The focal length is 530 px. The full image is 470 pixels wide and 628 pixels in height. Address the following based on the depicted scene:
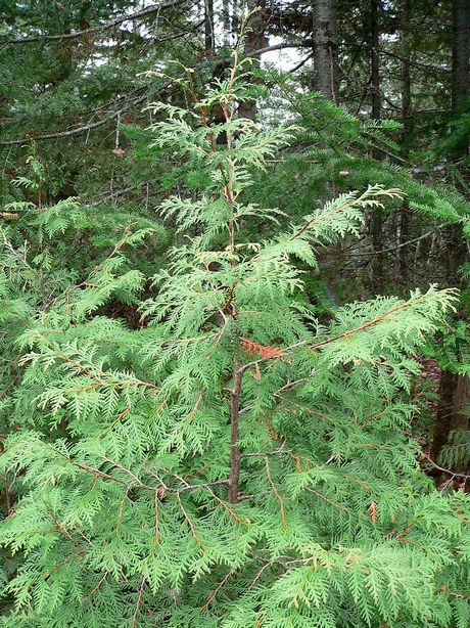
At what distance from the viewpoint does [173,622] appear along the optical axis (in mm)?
2285

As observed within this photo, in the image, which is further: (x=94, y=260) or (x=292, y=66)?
(x=292, y=66)

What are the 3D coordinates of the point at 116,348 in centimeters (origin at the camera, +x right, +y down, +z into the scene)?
(-73, 21, 328)

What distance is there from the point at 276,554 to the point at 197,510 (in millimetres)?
655

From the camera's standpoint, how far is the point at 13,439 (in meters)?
3.04

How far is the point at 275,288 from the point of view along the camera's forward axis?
1926 mm

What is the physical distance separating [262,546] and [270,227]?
270cm

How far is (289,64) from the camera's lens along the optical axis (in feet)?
20.7

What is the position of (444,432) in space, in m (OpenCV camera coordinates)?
(2.32, 1.30, 5.84)

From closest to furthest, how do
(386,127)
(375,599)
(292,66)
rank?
(375,599), (386,127), (292,66)

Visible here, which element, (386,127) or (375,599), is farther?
(386,127)

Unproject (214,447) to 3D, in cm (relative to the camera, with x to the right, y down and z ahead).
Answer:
(-11, 72, 287)

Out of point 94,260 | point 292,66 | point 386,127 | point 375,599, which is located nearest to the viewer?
point 375,599

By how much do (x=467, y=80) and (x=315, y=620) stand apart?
530cm

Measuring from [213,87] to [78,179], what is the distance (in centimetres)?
176

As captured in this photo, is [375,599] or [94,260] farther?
[94,260]

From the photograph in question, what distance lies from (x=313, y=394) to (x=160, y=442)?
629 millimetres

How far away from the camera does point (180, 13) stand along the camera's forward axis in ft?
19.1

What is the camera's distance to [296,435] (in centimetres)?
247

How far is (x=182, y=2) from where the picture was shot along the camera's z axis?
521 centimetres

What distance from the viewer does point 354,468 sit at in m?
2.44

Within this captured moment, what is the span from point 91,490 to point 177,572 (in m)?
0.47

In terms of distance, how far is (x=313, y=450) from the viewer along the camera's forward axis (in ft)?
7.85
